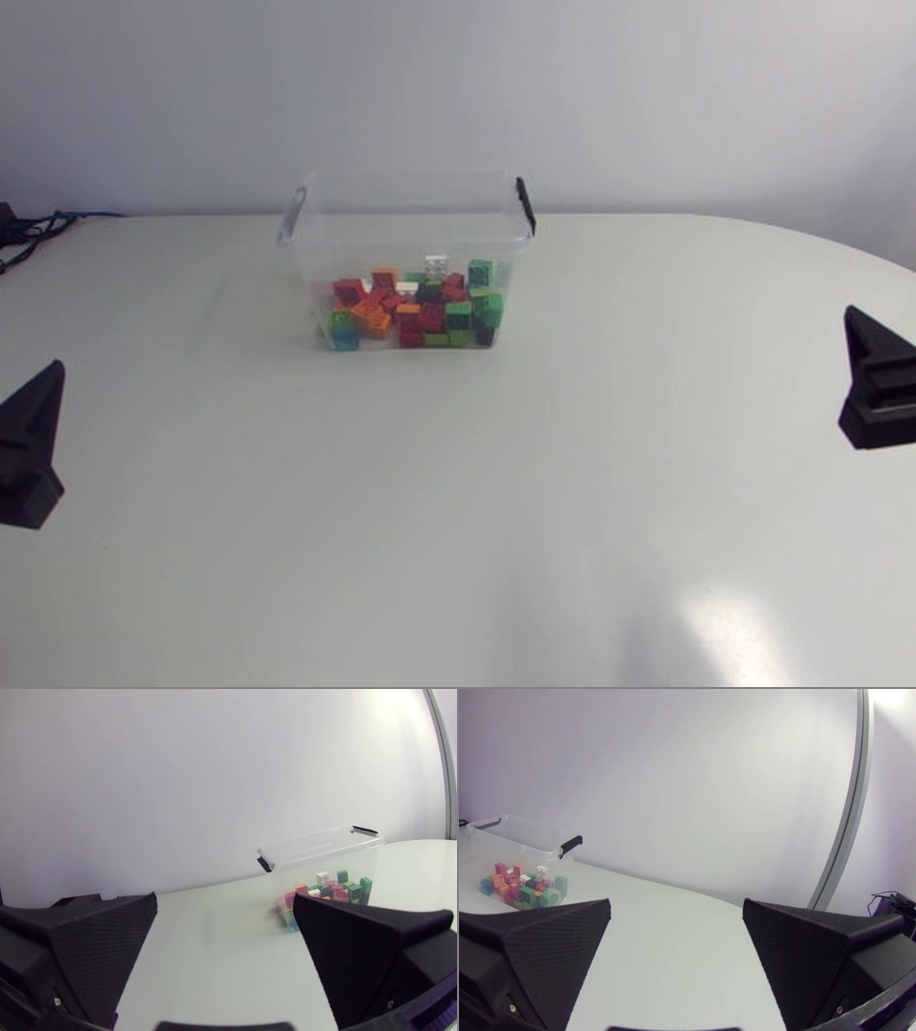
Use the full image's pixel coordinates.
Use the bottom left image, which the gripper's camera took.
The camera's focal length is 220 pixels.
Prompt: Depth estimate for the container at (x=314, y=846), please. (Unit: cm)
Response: 56.6 centimeters

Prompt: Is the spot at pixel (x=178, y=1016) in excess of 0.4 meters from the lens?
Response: no

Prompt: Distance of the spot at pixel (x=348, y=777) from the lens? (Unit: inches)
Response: 29.7 inches

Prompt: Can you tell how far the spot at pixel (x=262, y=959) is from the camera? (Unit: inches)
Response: 15.6 inches

